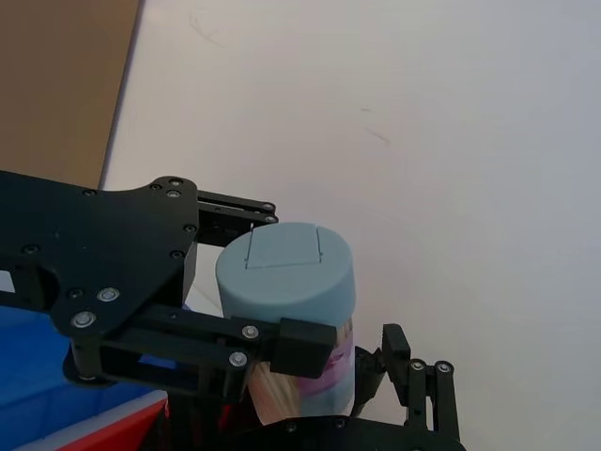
Any idea how far pixel (470, 403) is from the tub @ (286, 272)? Tell me briefly.
Straight line: 0.37 m.
Pixel (407, 292) is less than 1 m from camera, true?
yep
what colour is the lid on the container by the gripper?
greyish blue
Find the distance between the tub @ (286, 272) and the camera. Answer in a sentence.
It's about 0.12 m away.
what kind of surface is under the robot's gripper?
it's a plain, pale flat surface, like a white tabletop.
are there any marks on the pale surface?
yes, a few faint scuffs or scratches
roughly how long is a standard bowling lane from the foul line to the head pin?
it's about 18 metres, or 60 feet.
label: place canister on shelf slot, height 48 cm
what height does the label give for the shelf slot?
the label gives a height of 48 cm.
